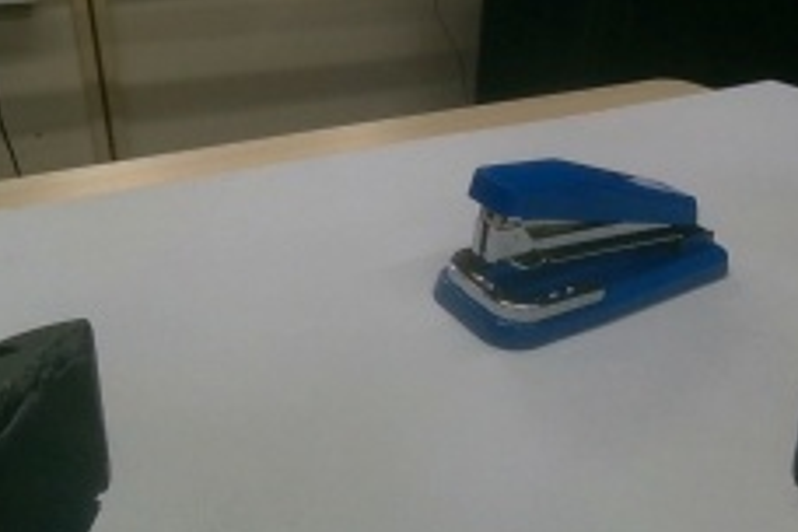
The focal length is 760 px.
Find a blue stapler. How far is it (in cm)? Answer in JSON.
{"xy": [593, 246], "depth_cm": 31.1}
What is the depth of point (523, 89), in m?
1.426
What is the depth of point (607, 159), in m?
0.469
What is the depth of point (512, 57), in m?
1.424
